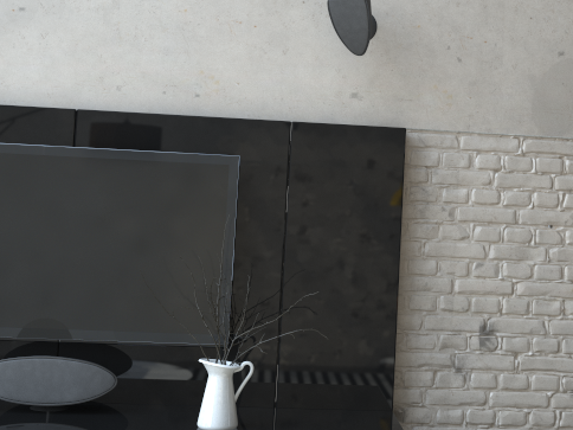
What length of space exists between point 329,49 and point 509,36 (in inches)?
31.2

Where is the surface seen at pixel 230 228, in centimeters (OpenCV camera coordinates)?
(-22, 5, 430)

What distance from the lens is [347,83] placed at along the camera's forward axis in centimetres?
446

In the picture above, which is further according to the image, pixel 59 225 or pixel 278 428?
pixel 59 225

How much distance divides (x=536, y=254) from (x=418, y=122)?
766mm

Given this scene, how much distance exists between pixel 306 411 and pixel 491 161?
4.27 feet

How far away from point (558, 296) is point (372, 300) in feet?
2.70

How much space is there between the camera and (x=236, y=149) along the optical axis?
14.3 feet

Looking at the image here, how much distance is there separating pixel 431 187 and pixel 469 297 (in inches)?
19.6

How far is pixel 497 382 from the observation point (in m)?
4.50

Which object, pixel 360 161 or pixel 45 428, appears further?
pixel 360 161

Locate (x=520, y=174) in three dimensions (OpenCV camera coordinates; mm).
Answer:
(1012, -171, 4478)

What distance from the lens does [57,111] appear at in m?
4.35

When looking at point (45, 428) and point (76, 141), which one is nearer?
point (45, 428)

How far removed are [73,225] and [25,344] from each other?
1.68ft

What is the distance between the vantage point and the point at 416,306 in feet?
14.7

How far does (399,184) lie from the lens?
14.4 feet

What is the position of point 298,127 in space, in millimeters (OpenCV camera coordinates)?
(52, -365, 4367)

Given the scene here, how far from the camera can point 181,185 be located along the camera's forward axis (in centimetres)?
429

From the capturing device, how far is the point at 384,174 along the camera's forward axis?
438 centimetres

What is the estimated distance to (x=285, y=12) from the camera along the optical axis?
4448 millimetres
